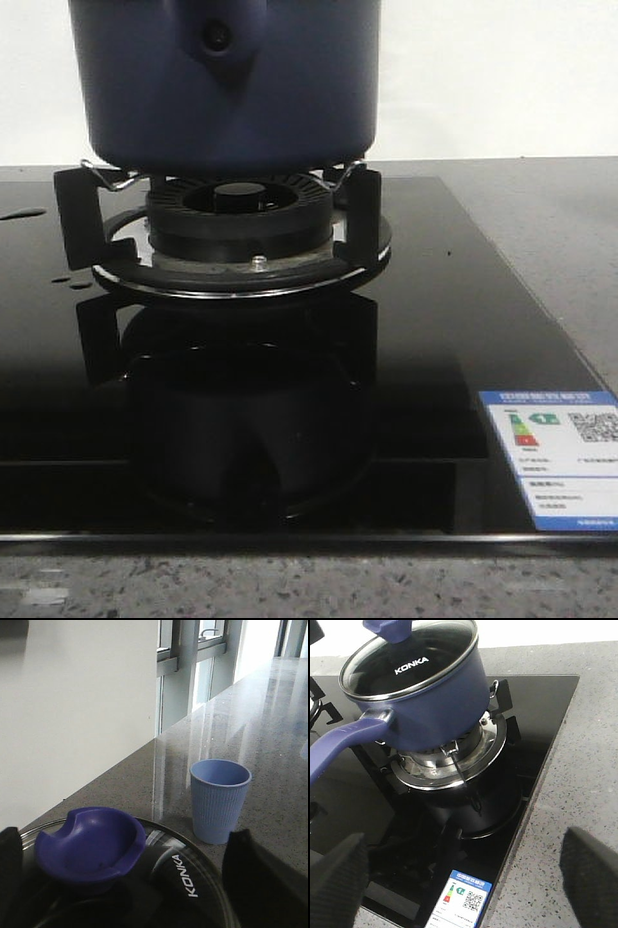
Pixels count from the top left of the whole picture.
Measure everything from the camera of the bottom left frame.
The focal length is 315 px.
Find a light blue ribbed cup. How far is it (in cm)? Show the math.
Position in the image: (218, 800)
Endpoints: (220, 759), (220, 844)
Span in the image = 844 − 759 = 85 px
True span ≈ 12.6 cm
Distance = focal length × true span / span in the image = 315 × 12.6 / 85 = 46.7 cm
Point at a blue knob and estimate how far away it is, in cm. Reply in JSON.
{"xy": [90, 845], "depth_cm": 18.3}
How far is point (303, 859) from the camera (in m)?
0.438
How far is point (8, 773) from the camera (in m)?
0.457
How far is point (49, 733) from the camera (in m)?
0.511
